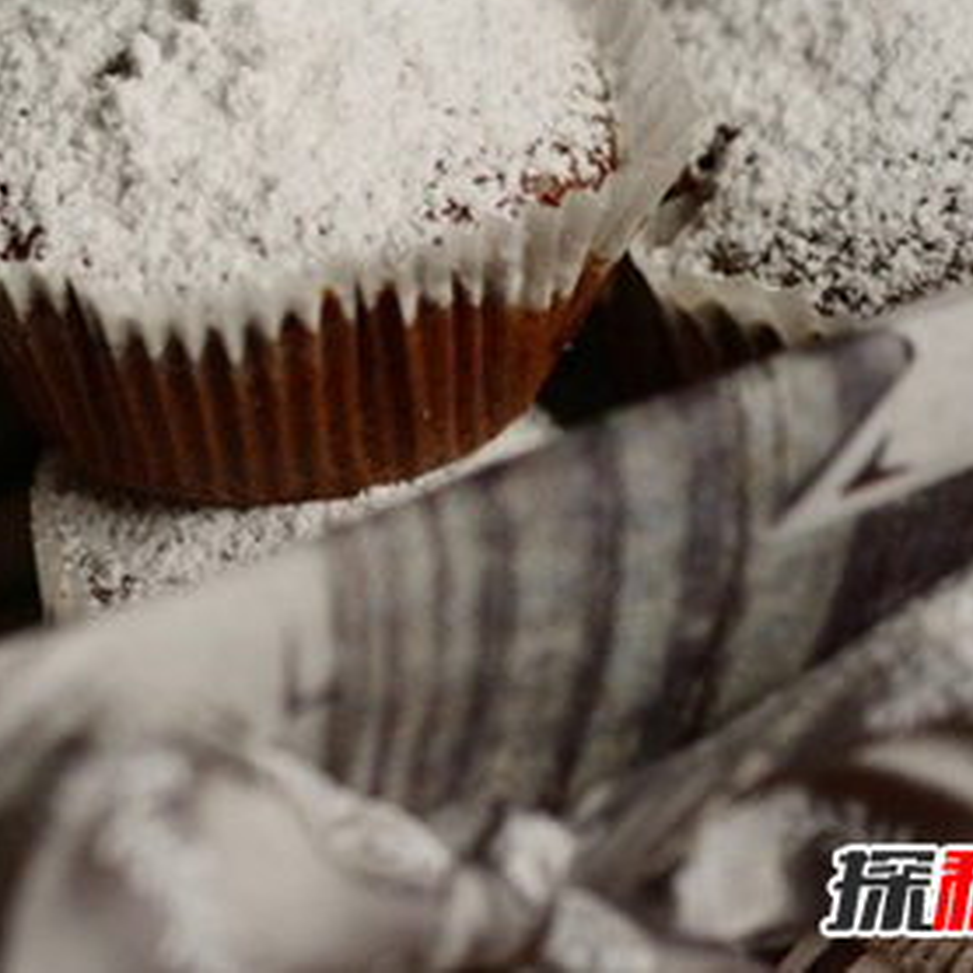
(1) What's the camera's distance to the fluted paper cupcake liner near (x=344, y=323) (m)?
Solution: 0.283
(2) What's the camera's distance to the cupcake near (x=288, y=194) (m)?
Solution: 0.281
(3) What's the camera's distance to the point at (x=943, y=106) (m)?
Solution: 0.295
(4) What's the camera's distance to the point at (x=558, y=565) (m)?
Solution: 0.244
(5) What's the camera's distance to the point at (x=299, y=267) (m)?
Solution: 0.279
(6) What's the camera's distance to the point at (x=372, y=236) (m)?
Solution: 0.280
